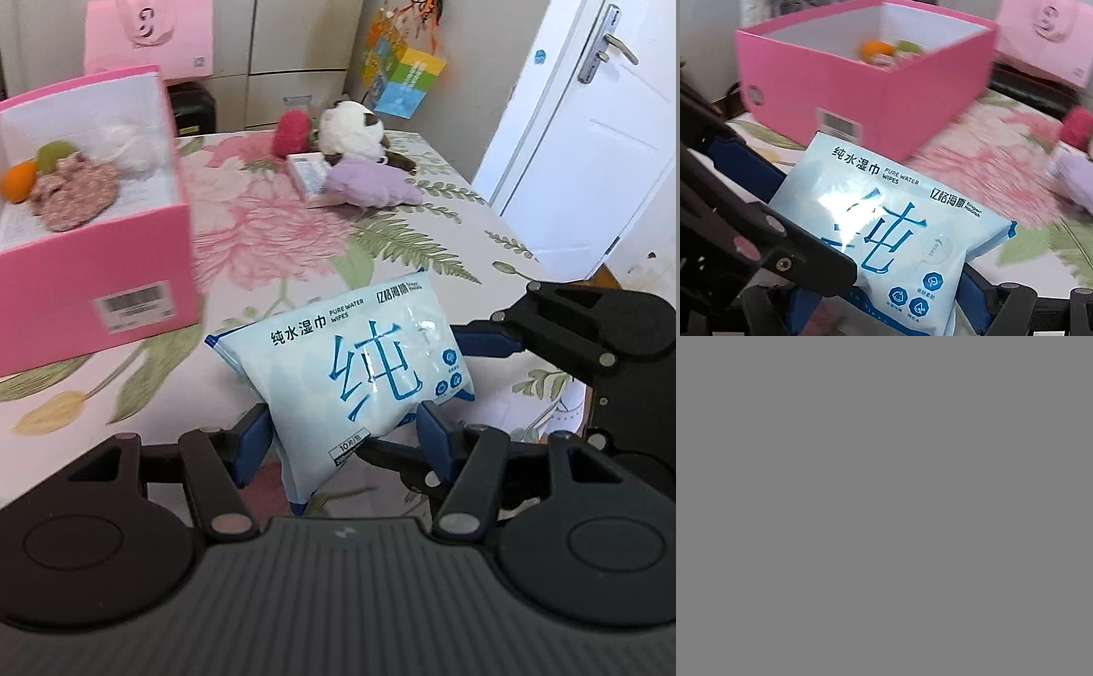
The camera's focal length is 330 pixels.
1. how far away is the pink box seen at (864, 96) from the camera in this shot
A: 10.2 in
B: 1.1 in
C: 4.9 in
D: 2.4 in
A
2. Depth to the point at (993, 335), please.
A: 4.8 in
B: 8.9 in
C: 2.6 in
C
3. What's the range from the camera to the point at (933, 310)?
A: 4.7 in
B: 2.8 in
A
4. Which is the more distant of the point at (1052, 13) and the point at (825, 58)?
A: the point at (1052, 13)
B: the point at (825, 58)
A
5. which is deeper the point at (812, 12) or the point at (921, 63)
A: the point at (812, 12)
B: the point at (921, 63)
A
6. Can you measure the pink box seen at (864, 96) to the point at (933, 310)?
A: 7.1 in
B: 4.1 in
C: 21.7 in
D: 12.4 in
A
